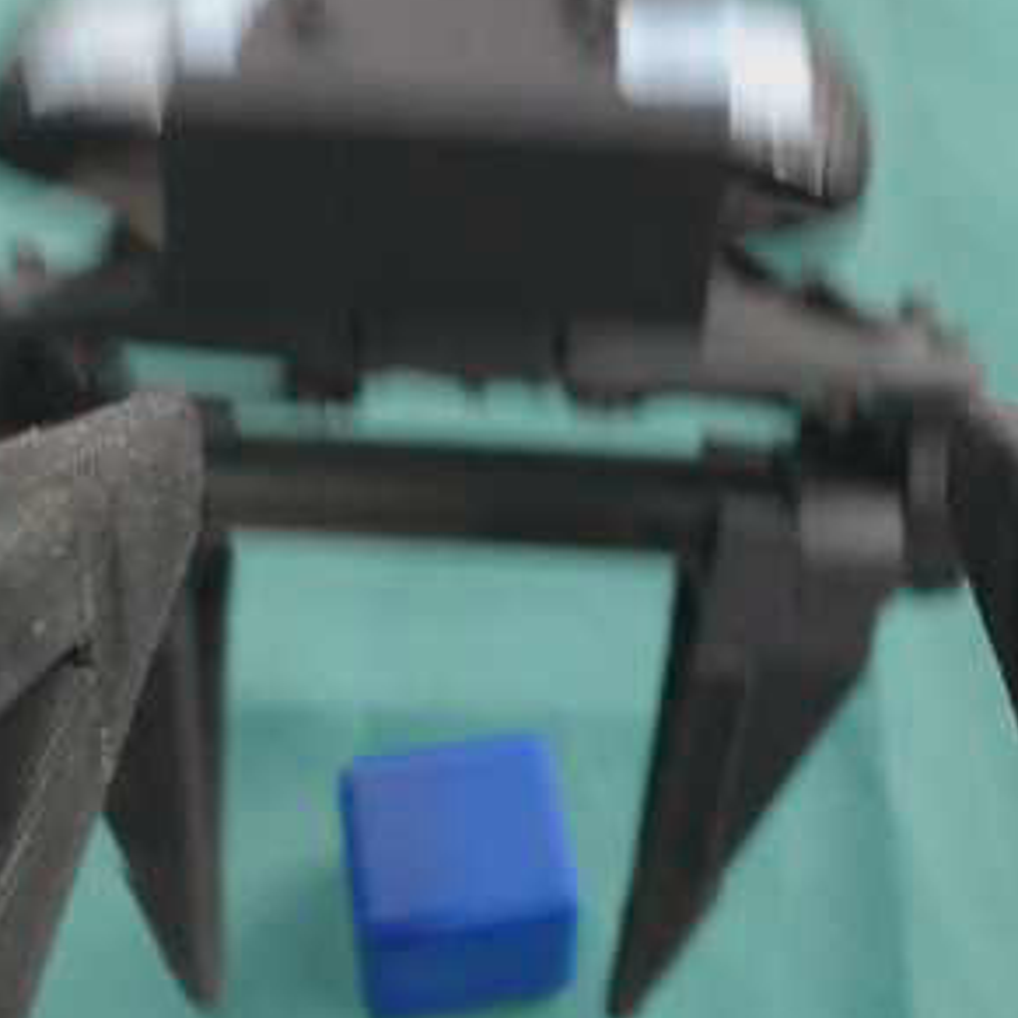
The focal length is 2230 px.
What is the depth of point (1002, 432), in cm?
15.3
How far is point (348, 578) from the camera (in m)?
0.475
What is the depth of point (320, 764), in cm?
44.8
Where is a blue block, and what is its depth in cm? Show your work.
Position in the image: (463, 869)
Opposite edges: (442, 743), (478, 1014)
Size in the image = sqrt((478 - 442)^2 + (1014 - 743)^2) = 273 px
Physical size: about 5.2 cm
Distance from the camera = focal length * physical size / size in the image = 2230 * 5.2 / 273 = 42.5 cm
